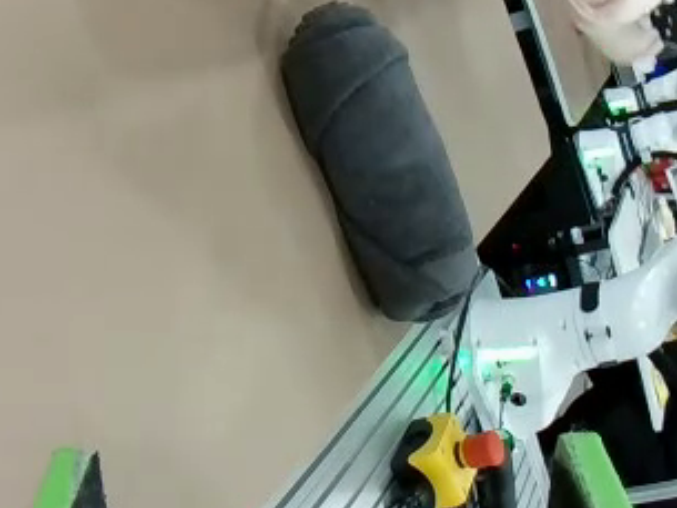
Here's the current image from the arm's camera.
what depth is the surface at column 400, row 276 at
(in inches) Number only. 19.9
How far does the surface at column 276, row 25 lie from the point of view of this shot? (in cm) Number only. 51.5
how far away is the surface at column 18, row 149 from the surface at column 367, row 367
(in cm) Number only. 27.9
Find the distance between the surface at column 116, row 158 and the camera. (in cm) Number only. 35.6
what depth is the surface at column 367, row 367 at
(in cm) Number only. 51.3
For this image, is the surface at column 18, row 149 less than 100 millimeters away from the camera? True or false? False.
